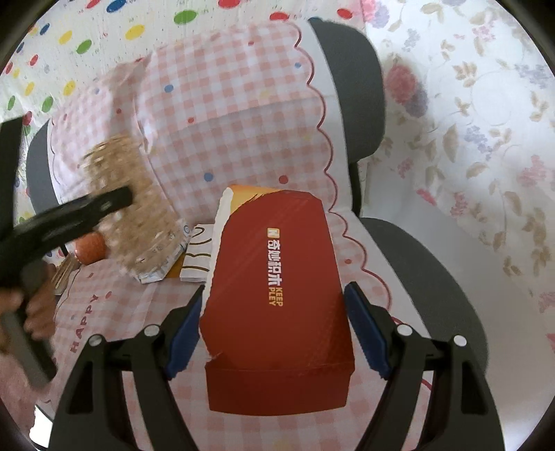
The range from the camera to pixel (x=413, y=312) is 179 millimeters.
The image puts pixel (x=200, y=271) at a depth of 258 millimeters.
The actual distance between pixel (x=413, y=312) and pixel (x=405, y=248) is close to 102 millimeters.
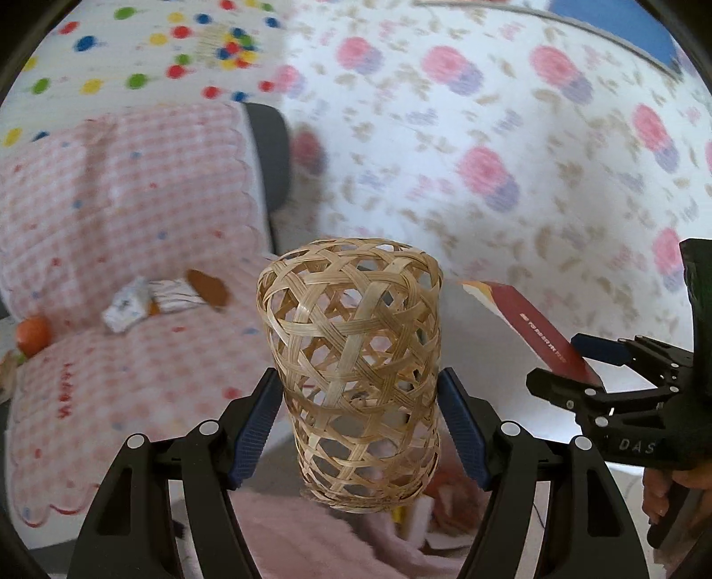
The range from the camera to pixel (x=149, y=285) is 369 millimeters.
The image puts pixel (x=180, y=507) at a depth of 135 millimeters.
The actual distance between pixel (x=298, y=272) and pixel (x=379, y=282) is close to 34 millimeters.
